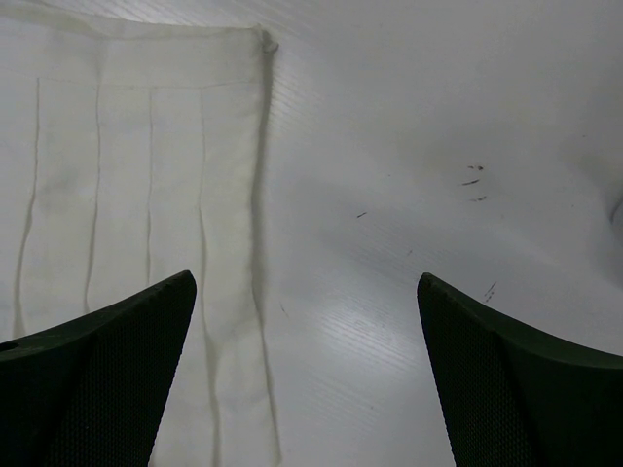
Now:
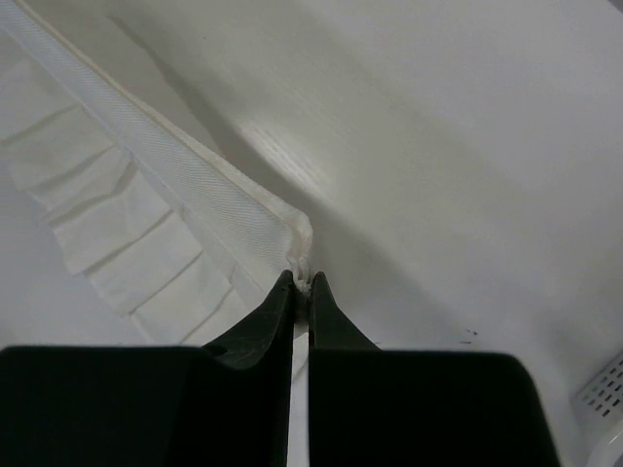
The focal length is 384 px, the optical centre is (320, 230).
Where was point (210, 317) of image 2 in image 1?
[152, 248]
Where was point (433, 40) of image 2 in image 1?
out of view
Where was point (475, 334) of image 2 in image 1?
[481, 169]
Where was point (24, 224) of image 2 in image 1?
out of view
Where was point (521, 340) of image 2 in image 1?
[540, 163]
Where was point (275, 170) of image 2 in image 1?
[162, 28]
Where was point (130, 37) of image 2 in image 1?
out of view
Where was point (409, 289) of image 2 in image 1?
[385, 139]
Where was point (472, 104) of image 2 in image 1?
out of view
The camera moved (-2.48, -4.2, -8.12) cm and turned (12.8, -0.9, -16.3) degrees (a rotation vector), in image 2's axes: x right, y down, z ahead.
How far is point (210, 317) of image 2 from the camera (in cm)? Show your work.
In image 1: (152, 248)
Lens distortion: small
Without the rotation = (152, 248) rotated by (-12.8, 0.9, 16.3) degrees = (145, 286)
Parallax in x = 145 - 210 = -65 px
Pixels from centre = 145 - 320 = -175 px
Depth = (focal length · move right - pixels from centre · move ahead) / parallax = (384 · (-2.48) - (-175) · (-8.12)) / (-65) = (-952.32 - 1421) / (-65) = -2373.32 / (-65) = 36.5 cm
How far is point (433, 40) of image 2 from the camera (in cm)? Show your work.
In image 1: out of view, so can't triangulate
Depth ≈ 33.9 cm
